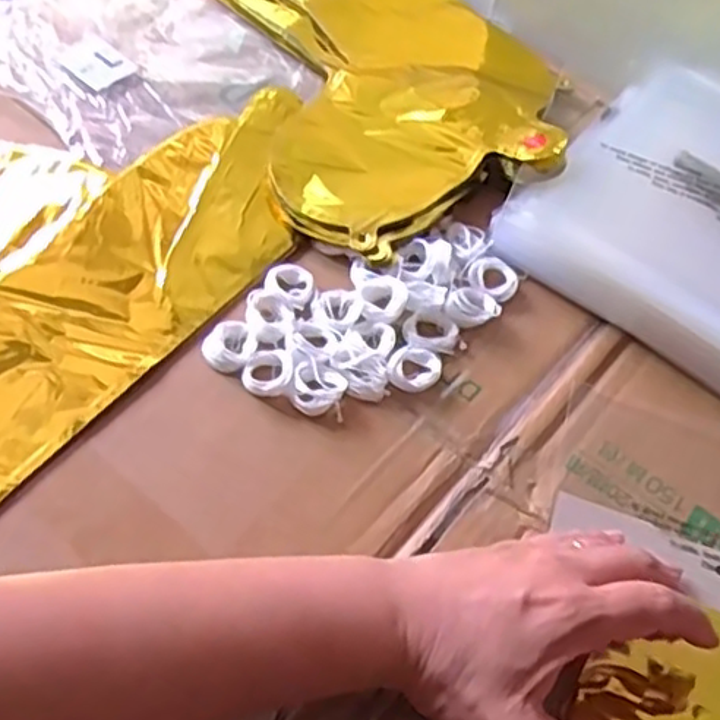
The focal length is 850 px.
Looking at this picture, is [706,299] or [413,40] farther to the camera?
[413,40]

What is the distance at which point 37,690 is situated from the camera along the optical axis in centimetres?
27.1

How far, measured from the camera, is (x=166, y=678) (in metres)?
0.294

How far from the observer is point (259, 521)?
41.3 centimetres

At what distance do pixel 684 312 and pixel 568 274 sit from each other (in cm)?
6.8

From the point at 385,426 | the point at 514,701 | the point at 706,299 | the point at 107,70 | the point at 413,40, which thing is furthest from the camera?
the point at 413,40

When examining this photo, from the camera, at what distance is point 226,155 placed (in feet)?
1.765

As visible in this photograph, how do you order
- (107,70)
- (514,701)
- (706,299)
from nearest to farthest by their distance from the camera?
(514,701) → (706,299) → (107,70)

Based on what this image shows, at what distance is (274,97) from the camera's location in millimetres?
577

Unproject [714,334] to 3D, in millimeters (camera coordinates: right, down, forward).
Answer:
(201, -14, 489)

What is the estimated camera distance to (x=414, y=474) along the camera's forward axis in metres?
0.440

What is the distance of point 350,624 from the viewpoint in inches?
12.81

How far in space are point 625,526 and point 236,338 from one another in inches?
8.88

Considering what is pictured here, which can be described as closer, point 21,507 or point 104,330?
point 21,507

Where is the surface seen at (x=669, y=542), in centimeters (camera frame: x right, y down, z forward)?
(15.6, 9.2, 43.0)

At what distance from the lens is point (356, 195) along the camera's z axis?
527 millimetres

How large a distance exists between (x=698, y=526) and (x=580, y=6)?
40.2cm

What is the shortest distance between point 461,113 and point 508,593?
0.353 metres

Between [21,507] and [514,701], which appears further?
[21,507]

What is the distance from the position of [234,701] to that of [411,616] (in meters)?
0.076

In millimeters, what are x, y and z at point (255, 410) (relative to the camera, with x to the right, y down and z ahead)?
(-55, 27, 443)

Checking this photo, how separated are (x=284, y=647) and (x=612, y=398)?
0.834 ft

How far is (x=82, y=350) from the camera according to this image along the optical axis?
0.454m
